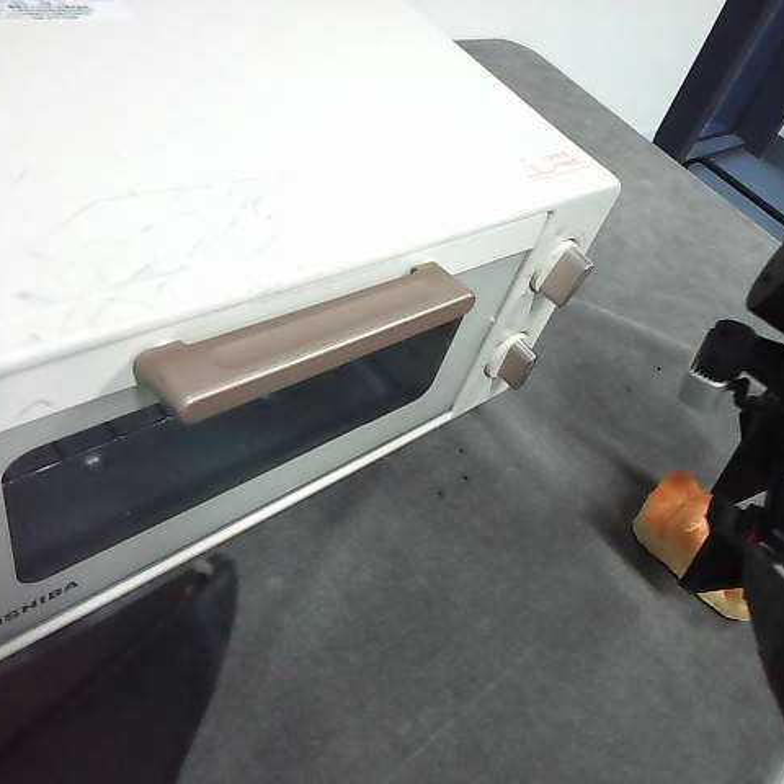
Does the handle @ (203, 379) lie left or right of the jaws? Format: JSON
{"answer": "left"}
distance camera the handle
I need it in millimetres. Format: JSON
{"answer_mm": 236}
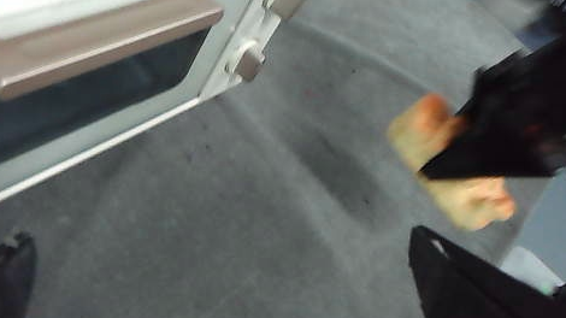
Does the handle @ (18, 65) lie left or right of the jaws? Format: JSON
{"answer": "left"}
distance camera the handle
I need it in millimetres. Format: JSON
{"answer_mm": 224}
